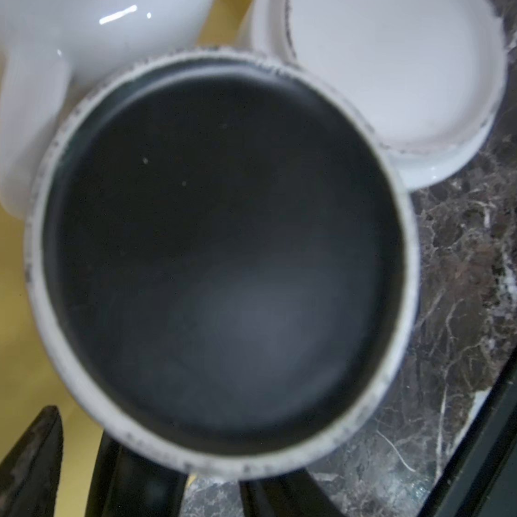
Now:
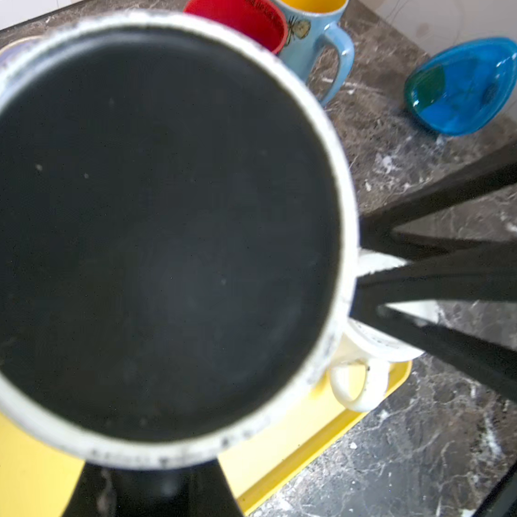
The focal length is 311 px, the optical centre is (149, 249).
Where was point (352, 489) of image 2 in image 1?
hidden
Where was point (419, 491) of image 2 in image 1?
[417, 387]
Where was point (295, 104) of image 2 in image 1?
moved
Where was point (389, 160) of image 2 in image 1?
out of view
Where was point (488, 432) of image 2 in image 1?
[506, 272]
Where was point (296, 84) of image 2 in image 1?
moved
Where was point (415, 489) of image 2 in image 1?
[412, 385]
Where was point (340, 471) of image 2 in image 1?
hidden
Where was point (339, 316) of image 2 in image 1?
moved
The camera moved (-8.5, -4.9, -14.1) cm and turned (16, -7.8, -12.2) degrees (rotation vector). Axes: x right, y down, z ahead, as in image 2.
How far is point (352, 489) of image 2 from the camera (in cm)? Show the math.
In image 1: hidden, so can't triangulate
Estimated depth ≈ 25.6 cm
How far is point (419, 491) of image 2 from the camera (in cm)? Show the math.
In image 1: (417, 387)
Lens distortion: small, but non-square pixels can throw off triangulation
Estimated depth ≈ 25.7 cm
